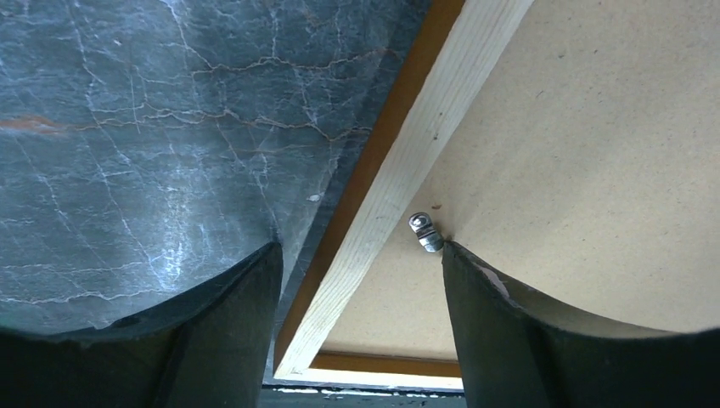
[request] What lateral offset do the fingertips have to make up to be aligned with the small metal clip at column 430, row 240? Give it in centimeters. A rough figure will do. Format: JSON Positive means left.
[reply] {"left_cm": -3}
